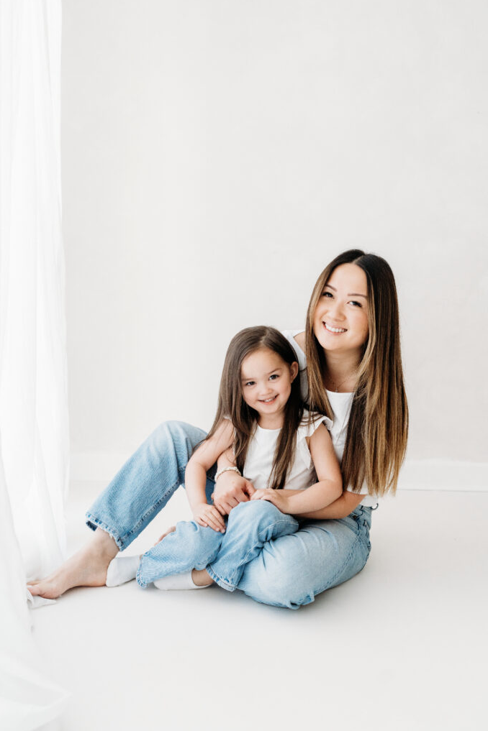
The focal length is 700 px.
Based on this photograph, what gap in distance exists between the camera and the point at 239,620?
1285mm

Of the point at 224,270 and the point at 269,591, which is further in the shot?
the point at 224,270

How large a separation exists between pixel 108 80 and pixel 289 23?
2.12ft

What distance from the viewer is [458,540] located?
1818mm

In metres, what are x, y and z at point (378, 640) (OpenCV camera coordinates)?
(0.23, 0.48, 1.22)

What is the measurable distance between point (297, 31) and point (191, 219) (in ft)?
2.34

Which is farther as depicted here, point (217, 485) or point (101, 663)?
point (217, 485)

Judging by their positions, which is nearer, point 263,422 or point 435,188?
point 263,422

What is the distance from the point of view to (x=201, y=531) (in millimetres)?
1357

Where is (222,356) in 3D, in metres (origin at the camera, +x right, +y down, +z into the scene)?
(-0.07, -0.03, 2.44)

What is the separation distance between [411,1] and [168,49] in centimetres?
82

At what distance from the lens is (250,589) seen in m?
1.33

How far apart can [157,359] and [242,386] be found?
1064 millimetres

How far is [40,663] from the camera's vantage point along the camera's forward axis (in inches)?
37.7

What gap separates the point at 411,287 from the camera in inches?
93.0

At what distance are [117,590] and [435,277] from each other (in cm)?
151

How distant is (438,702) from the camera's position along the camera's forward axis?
102cm

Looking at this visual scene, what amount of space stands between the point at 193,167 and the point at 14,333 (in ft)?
4.03

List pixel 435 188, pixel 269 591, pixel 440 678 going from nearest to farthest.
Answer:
pixel 440 678, pixel 269 591, pixel 435 188

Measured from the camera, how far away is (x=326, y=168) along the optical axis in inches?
92.5

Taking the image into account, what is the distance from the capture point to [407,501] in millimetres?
2221

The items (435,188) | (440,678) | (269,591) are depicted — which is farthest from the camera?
(435,188)

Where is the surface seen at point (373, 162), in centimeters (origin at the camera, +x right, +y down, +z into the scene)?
(44, -68, 233)
